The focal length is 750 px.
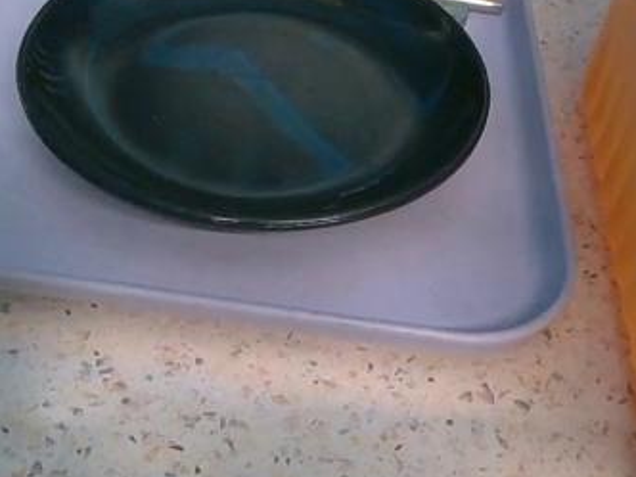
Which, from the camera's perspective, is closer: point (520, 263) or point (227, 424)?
point (227, 424)

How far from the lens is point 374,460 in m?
0.177

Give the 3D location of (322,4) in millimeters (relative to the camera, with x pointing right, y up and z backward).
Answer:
(1, 83, -278)

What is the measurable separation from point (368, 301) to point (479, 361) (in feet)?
0.111

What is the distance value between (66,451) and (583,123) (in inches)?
8.19

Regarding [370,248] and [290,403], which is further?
[370,248]

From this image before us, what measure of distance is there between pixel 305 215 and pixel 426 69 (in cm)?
8.6

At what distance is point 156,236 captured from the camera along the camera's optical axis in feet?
0.696

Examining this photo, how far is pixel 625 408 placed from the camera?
195mm

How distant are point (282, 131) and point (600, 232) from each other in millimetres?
104

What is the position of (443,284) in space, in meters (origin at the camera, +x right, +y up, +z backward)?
(0.035, -0.013, -0.214)

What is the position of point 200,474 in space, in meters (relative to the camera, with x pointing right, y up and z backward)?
(-0.028, -0.055, -0.169)

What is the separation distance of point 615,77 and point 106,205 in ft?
0.524

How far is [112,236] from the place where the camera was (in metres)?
0.210

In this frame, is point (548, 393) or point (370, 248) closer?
point (548, 393)

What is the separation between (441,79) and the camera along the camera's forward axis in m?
0.257

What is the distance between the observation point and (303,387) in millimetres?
188

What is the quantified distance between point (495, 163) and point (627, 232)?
5.2cm

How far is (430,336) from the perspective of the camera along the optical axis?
0.194 metres

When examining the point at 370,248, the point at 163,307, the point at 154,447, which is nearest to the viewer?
the point at 154,447

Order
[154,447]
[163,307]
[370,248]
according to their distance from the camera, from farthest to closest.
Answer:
[370,248] > [163,307] > [154,447]

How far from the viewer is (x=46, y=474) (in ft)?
0.538

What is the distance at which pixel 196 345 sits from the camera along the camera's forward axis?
19.3cm
